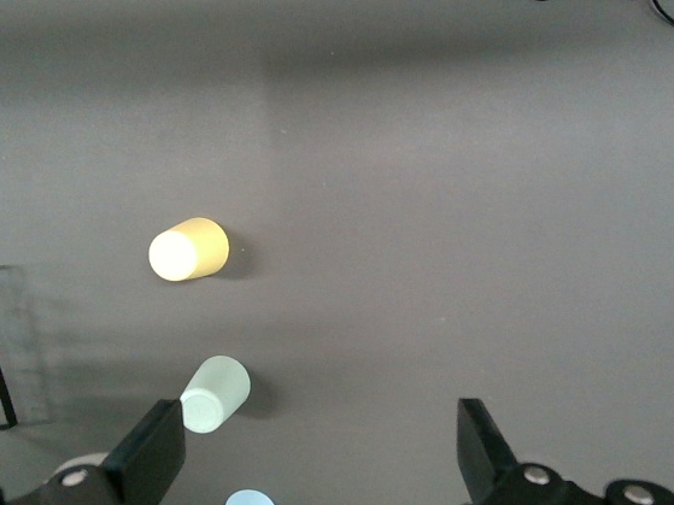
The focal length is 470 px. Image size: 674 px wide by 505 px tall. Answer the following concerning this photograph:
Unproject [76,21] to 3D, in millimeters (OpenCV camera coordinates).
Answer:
(-322, -287, 575)

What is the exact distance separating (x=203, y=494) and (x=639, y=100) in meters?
0.763

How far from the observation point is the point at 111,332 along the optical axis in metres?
0.632

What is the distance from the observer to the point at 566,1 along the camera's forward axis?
1.732 ft

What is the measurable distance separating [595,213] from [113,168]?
60.4cm

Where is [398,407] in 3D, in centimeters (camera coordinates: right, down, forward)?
(8.1, 20.6, 61.6)

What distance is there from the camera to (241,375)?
0.615 meters

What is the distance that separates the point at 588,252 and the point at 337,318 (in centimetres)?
32.3

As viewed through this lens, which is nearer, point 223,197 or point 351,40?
point 351,40

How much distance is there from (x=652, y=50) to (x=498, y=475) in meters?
0.602

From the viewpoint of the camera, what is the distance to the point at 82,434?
2.160ft

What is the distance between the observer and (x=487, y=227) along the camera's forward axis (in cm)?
57.2

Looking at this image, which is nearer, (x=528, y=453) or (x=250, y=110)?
(x=250, y=110)

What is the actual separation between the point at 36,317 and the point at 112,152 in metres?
0.254

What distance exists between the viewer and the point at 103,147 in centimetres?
59.6

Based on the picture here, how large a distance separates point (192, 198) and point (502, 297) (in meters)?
0.412

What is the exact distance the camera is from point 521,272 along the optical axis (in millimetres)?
577

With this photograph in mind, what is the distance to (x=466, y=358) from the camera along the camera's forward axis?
1.964 ft

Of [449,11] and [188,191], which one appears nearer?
[449,11]

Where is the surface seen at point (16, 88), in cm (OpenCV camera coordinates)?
(-40.9, -20.9, 59.3)

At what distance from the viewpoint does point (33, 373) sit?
650 millimetres
